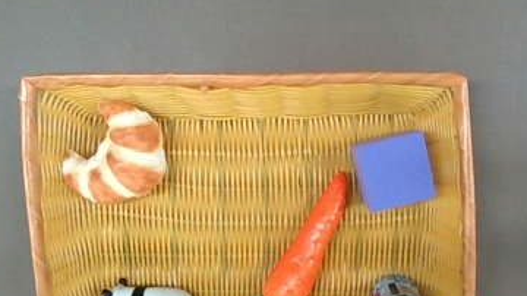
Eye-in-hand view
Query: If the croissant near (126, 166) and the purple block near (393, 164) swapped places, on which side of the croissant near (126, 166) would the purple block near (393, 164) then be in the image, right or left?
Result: Left.
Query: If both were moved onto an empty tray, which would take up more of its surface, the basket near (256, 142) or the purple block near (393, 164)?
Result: The basket.
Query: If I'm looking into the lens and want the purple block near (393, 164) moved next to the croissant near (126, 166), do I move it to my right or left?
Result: Right.
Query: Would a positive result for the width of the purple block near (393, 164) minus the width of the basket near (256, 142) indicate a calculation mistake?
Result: Yes.
